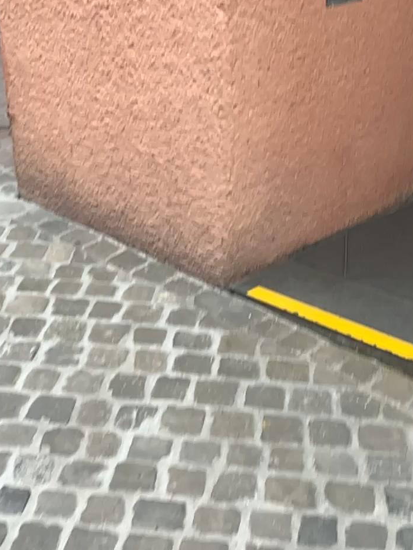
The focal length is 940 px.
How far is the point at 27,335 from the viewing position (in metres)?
2.48

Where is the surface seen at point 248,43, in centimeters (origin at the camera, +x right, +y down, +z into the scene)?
(11, -59, 243)

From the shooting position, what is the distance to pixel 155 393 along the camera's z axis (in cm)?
226

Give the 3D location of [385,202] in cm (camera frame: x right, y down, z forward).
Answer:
(58, -23, 308)

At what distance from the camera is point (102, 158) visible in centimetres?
281

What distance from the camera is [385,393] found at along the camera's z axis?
2.23 metres

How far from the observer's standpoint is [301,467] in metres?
2.02

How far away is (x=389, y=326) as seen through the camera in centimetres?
242

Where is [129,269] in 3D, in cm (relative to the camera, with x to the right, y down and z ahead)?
(-23, -2, 277)

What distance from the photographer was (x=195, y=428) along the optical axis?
214 cm

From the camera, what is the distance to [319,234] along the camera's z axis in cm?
285

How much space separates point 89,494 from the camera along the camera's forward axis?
6.46 ft

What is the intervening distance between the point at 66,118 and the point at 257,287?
797 mm

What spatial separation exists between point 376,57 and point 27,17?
106 centimetres
